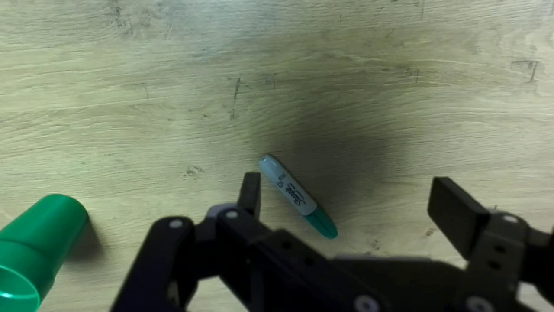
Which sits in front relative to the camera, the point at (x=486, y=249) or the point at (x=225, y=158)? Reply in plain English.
Checking the point at (x=486, y=249) against the point at (x=225, y=158), the one with less depth is the point at (x=486, y=249).
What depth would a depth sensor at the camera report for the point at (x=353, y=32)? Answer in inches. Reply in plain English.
The point at (x=353, y=32) has a depth from the camera of 11.4 inches.
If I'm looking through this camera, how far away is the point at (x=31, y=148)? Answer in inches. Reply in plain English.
The point at (x=31, y=148) has a depth from the camera of 12.6 inches.
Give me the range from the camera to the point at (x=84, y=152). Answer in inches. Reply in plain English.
The z-distance from the camera to the point at (x=84, y=152) is 12.9 inches.
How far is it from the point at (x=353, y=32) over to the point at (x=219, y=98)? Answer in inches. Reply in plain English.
From the point at (x=353, y=32) to the point at (x=219, y=98) it is 5.5 inches.
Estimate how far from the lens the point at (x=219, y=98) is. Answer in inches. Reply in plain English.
From where the picture was taken, the point at (x=219, y=98) is about 12.2 inches away.
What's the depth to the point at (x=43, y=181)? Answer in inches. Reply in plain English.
Along the camera's viewing axis, the point at (x=43, y=181) is 13.4 inches out.
